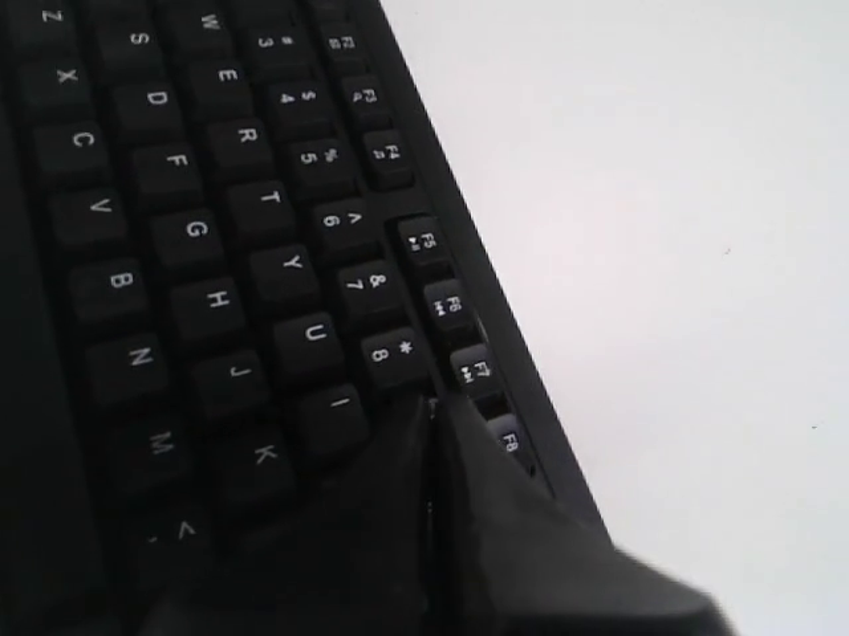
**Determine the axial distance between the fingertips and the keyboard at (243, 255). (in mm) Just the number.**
54

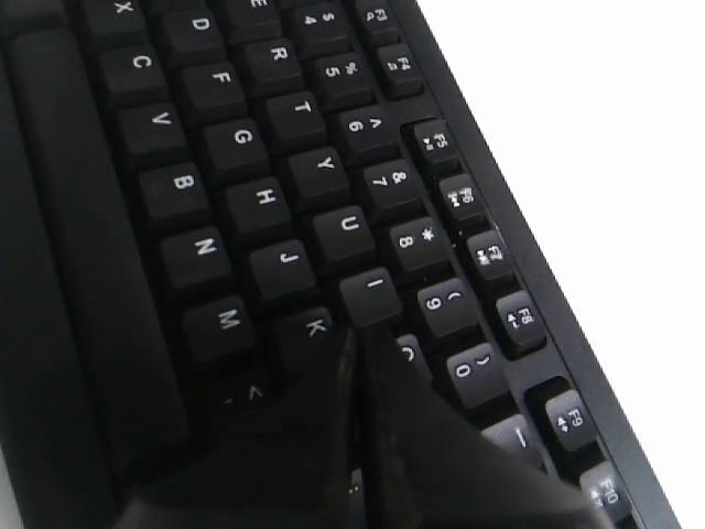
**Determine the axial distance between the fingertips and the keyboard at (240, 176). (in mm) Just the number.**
44

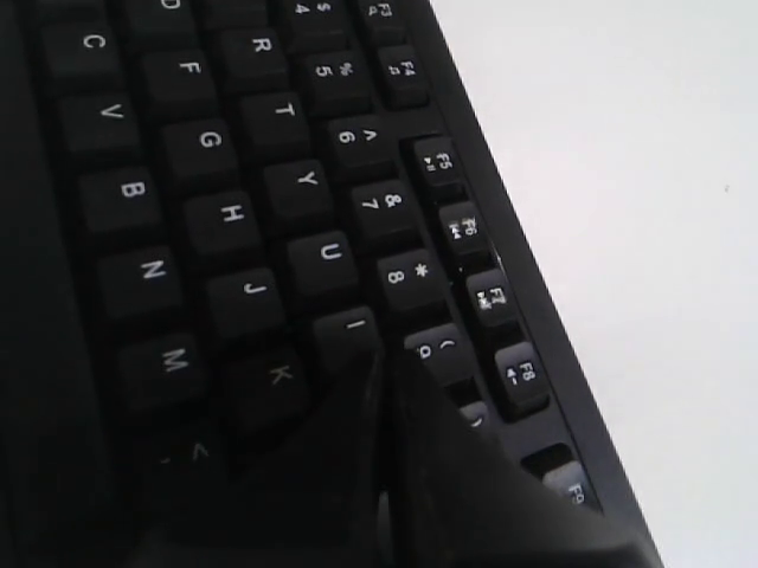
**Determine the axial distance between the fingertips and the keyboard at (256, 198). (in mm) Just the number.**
32

